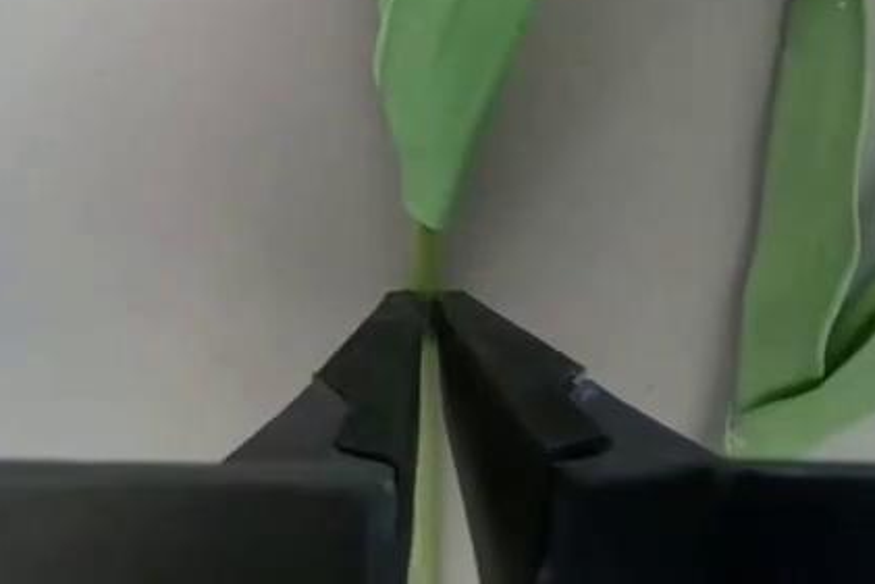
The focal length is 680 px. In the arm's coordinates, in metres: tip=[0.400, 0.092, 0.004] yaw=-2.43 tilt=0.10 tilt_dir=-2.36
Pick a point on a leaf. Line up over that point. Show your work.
Leaf: at (454, 25)
Going straight down, the gripper lands at: (414, 297)
Error right in the picture ≈ 0.004 m
Error up in the picture ≈ 0.048 m
Picture right, in the arm's axes = (cos(yaw), sin(yaw)) = (cos(-2.43), sin(-2.43)) = (-0.757, -0.653)
Picture up, in the arm's axes = (-sin(yaw), cos(yaw)) = (0.653, -0.757)
Move = error right × picture right + error up × picture up = 0.004 × (-0.757, -0.653) + 0.048 × (0.653, -0.757) = (0.028, -0.039) m
Target = tip + move = (0.400, 0.092) + (0.028, -0.039) = (0.428, 0.053) m
Length of the move = √(0.028² + (-0.039)²) = 0.048 m
Already lined up (within 0.02 m)? 0.048 ≥ 0.02, so no
